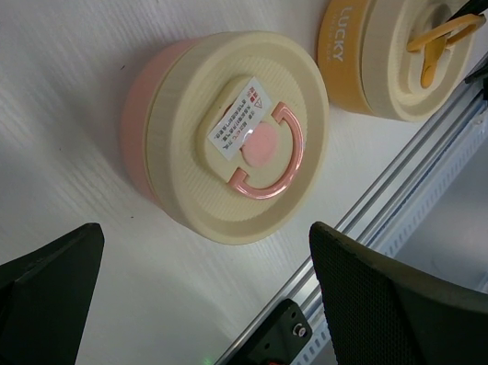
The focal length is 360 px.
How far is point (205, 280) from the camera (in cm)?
28.9
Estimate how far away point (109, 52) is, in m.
0.199
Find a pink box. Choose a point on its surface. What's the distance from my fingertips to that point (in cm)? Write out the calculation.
Where the fingertips would meet: at (203, 232), depth ≈ 14.9 cm
Pink box: at (177, 131), depth ≈ 16.3 cm
Forward = object depth - fingertip depth = 16.3 - 14.9 = 1.4 cm
Right of the fingertips ≈ -1.2 cm
Down from the fingertips ≈ -4.4 cm
Total distance = √(forward² + right² + down²) = √(1.4² + (-1.2)² + (-4.4)²) = 4.8 cm
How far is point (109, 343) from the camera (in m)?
0.252
